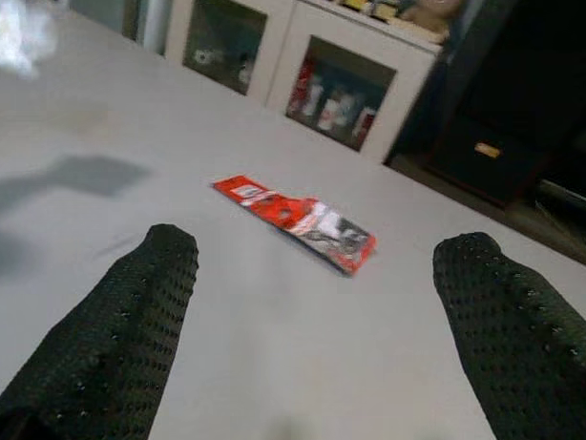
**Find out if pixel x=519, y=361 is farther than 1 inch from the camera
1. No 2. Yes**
2. Yes

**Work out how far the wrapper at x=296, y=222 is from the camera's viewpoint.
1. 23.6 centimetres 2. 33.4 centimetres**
2. 33.4 centimetres

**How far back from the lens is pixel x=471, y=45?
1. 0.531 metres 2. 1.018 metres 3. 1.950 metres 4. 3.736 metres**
2. 1.018 metres

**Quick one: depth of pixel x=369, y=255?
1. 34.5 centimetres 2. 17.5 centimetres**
1. 34.5 centimetres

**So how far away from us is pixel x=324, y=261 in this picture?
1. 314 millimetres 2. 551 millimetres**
1. 314 millimetres

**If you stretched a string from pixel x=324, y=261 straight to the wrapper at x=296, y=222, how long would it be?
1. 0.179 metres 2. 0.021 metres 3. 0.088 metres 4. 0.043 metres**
4. 0.043 metres

